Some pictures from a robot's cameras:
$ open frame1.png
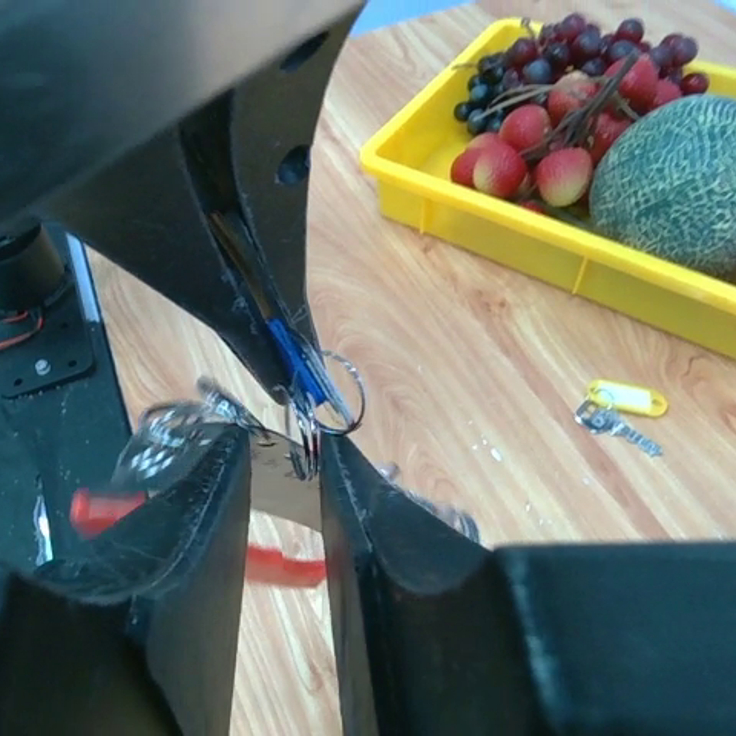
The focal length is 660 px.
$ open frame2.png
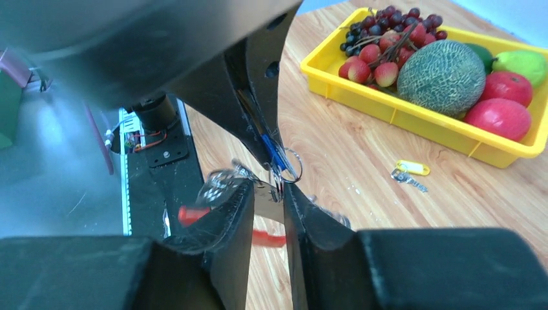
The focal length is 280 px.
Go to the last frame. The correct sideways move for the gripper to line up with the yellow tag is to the right.
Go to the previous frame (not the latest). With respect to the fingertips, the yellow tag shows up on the right side of the frame.
